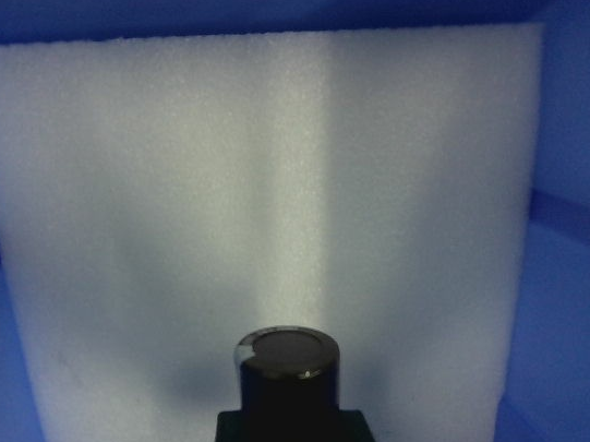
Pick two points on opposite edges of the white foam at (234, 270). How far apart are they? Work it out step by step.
True size ≈ 19.8 cm
Edge pixels: (7, 279), (520, 260)
Apparent size = √((520 − 7)² + (279 − 260)²) = 513 px
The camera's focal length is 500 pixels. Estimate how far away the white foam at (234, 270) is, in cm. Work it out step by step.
Depth = focal length × true size ÷ apparent size = 500 × 19.8 ÷ 513 = 19.3 cm
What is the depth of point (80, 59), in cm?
16.2
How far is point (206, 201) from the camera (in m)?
0.181
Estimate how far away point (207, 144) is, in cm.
17.5
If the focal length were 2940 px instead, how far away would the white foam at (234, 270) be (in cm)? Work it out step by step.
Depth = focal length × true size ÷ apparent size = 2940 × 19.8 ÷ 513 = 113.5 cm
